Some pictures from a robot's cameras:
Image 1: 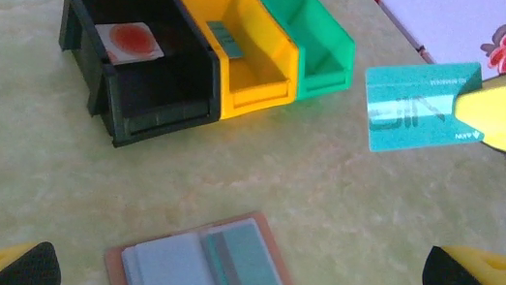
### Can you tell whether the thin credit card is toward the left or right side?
right

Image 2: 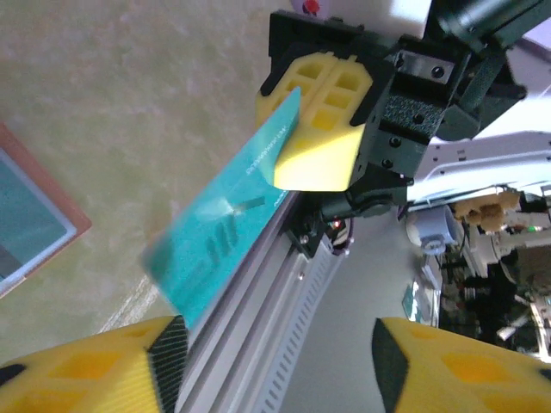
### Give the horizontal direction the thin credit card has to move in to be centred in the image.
right

